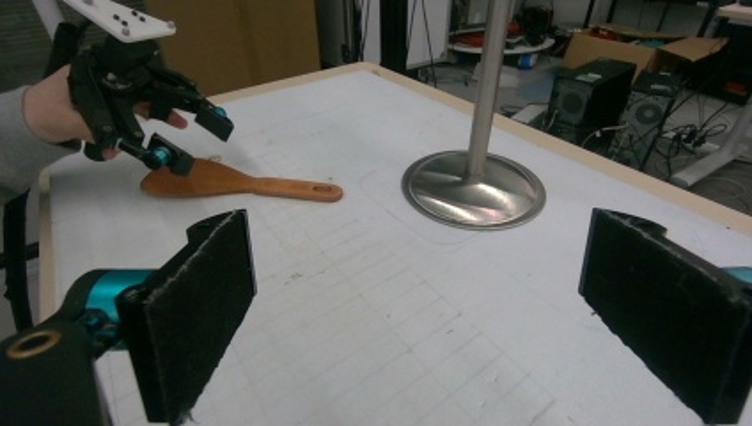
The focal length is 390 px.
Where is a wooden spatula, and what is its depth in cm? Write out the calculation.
Location: (211, 180)
Endpoints: (146, 176), (313, 181)
Size in the image = sqrt((313 - 146)^2 + (181 - 176)^2) = 167 px
Actual size ≈ 19.0 cm
Distance = focal length * actual size / size in the image = 390 * 19.0 / 167 = 44.4 cm
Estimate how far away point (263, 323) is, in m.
0.276
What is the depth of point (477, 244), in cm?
33.8
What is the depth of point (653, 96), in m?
1.456
